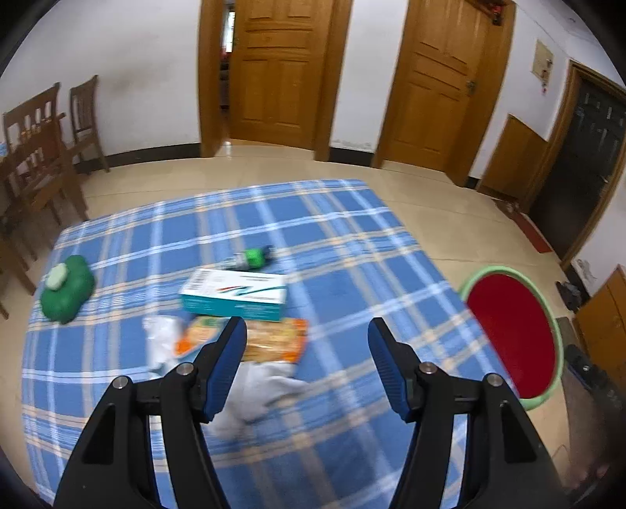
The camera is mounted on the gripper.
Query: Depth estimate for the spot at pixel (442, 248), please. In cm, please.
Result: It's about 120.6 cm away.
Query: The orange printed snack wrapper seen at (273, 339) — depth? In cm, please.
Result: Roughly 17.7 cm from the viewpoint.
Query: Which of the two, the spot at pixel (319, 152) or the crumpled white tissue seen at (265, 388), is further from the camera?
Result: The spot at pixel (319, 152) is the more distant one.
Query: depth from camera for the blue plaid tablecloth seen at (344, 274)
In cm, please.
Result: Estimated at 25.8 cm.
Query: From where this photo was taken, how far away is the green label seen at (252, 259)? In cm, please.
Result: Around 23.7 cm.
Query: Please tell me the depth of the teal-and-white flat cardboard box seen at (234, 294) as seen from the camera. In cm, please.
Result: Somewhere near 18.8 cm.
Query: How do the spot at pixel (372, 64) and the spot at pixel (426, 345) compare, which is closer to the camera?
Result: I'd say the spot at pixel (426, 345).
